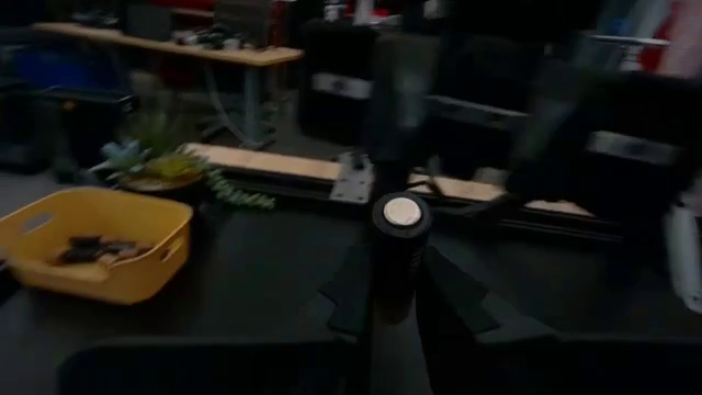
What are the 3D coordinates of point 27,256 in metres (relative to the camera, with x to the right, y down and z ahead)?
(-0.312, 0.053, 0.337)

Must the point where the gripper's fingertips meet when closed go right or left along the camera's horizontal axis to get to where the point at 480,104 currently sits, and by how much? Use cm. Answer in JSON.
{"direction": "right", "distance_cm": 5.1}

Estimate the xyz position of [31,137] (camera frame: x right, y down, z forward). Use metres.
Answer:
(-1.846, -0.360, 2.015)

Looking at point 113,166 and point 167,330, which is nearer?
point 167,330

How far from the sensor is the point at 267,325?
1.070 ft

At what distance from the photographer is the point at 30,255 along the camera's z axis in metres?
0.339

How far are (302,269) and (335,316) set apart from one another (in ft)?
1.132

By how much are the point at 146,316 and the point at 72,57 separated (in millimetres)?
3006

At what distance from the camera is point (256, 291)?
0.362 metres

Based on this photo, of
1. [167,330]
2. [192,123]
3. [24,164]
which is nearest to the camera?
[167,330]

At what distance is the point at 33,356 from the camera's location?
0.276 metres

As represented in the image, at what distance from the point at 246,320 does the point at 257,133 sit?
2532mm

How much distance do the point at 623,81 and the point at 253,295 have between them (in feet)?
1.092

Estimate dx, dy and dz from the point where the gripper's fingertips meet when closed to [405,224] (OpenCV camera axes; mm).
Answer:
(2, -14, -29)

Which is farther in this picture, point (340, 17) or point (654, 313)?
point (340, 17)

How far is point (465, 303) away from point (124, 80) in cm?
321.9

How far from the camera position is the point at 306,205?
51.6 centimetres

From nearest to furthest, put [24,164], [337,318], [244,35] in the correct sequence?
[337,318]
[24,164]
[244,35]

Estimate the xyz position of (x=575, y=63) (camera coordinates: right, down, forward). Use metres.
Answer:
(0.089, -0.055, 0.140)

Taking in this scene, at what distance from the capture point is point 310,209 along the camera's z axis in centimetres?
51.4

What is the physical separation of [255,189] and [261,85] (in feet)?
7.659

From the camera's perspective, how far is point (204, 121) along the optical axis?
3.002m

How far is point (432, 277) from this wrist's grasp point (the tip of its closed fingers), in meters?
0.029

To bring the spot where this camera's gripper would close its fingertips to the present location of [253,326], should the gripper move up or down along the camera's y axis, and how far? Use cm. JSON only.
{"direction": "down", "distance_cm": 9.6}

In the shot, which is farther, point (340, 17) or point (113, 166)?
point (340, 17)

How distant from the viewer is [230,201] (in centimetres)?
49.6

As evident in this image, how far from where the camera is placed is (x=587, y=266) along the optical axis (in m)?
0.464
